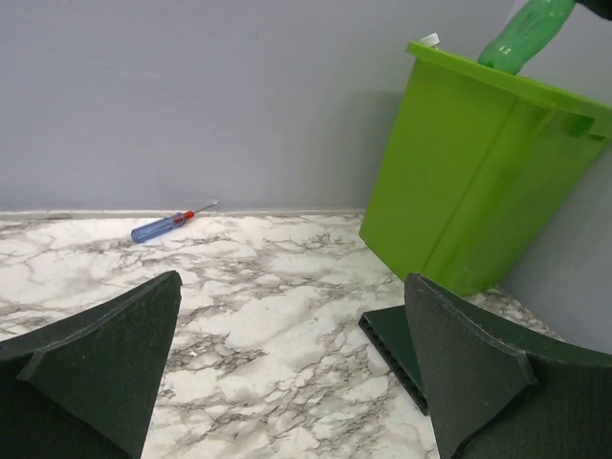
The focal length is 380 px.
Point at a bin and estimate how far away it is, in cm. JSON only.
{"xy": [490, 147], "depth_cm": 52.6}
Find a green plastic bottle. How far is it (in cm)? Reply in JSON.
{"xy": [538, 21], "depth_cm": 47.3}
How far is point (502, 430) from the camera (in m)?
0.075
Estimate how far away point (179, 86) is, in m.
0.591
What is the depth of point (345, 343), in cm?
53.2
